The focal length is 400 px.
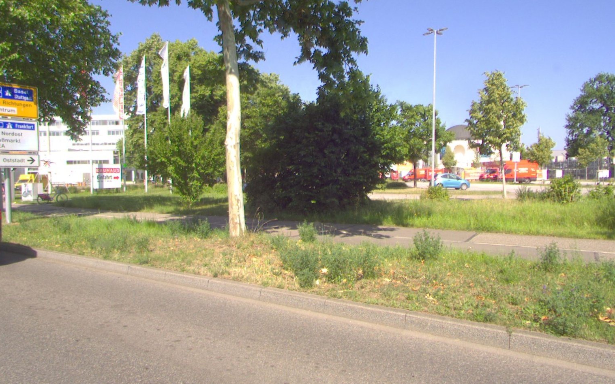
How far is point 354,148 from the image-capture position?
14428 mm

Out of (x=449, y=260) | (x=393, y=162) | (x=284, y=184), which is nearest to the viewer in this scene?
(x=449, y=260)

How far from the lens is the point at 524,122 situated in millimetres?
19559

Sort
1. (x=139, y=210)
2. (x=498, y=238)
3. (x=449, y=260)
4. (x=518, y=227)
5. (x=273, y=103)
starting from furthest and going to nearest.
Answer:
(x=273, y=103) > (x=139, y=210) > (x=518, y=227) > (x=498, y=238) > (x=449, y=260)

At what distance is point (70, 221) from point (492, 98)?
722 inches

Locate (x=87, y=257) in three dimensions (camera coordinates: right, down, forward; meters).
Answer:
(-4.31, 1.23, 7.80)

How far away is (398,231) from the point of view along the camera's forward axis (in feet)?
37.8

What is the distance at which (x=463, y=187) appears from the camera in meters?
36.4

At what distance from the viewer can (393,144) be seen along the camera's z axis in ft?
48.5

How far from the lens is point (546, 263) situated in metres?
6.53

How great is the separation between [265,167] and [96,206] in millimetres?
11498

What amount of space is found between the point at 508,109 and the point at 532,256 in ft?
46.7

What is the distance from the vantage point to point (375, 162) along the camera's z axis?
14807mm

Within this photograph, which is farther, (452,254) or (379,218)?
(379,218)

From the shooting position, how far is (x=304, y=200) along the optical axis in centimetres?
1589

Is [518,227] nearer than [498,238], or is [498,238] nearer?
[498,238]

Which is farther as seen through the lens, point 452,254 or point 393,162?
point 393,162

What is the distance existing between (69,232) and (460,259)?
882 centimetres

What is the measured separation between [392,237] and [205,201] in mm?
15825

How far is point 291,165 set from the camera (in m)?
15.3

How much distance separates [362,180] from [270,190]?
13.5 feet

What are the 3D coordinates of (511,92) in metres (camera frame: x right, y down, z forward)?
(9.75, -4.55, 19.05)

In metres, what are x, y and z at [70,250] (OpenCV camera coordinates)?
(-5.11, 1.21, 8.58)
